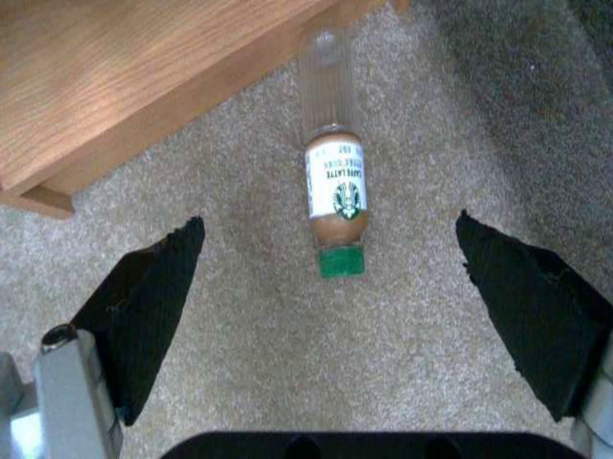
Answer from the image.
[request] Which object lies further away from the lens, the latte bottle at [336, 192] or pixel [481, 85]?
[reply] Pixel [481, 85].
[request] Depth to pixel [239, 425], please.
[reply] 297 millimeters.
[request] What's the camera's distance to pixel [256, 31]?
[reply] 270 millimeters.
[request] Need depth of pixel [609, 159] from the camera.
[reply] 298 millimeters.
[request] distance camera pixel [584, 124]
[reply] 303 millimeters.
[request] How far does the camera sit from pixel [394, 351]?
[reply] 296 millimeters.
